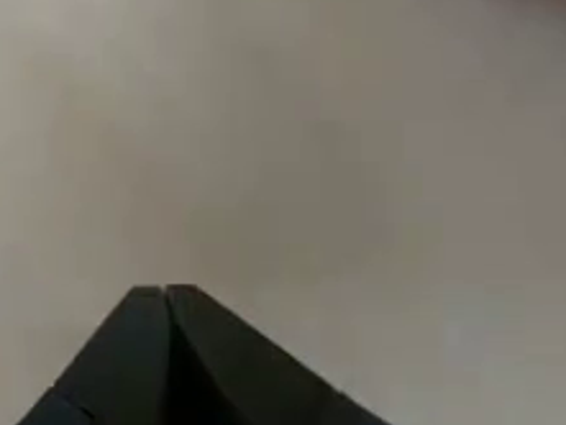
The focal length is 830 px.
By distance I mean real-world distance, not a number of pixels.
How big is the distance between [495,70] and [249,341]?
51 millimetres

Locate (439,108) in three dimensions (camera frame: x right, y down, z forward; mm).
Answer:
(20, -14, 116)

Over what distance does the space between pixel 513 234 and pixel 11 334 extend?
72 millimetres

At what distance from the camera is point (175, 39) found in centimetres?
11.2

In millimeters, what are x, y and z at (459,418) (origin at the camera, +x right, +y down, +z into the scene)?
(24, 29, 127)

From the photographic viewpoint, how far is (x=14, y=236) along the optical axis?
0.386ft

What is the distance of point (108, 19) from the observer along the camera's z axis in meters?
0.111

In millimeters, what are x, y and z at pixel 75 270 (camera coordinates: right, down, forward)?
(-30, 9, 119)

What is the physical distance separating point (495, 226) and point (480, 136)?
0.012m

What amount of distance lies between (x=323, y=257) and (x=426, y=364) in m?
0.021

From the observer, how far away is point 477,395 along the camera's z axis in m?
0.126

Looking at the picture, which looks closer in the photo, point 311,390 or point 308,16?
point 311,390

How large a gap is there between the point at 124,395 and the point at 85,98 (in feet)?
0.177

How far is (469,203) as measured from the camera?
0.119m

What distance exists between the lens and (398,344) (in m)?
0.124

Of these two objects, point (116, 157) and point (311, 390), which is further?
point (116, 157)

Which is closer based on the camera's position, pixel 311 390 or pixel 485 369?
pixel 311 390

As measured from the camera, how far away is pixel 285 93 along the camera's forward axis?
114 mm

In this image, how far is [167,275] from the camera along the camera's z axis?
12.0cm

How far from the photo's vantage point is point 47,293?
0.120 m

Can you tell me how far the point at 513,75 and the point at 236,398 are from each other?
62 millimetres
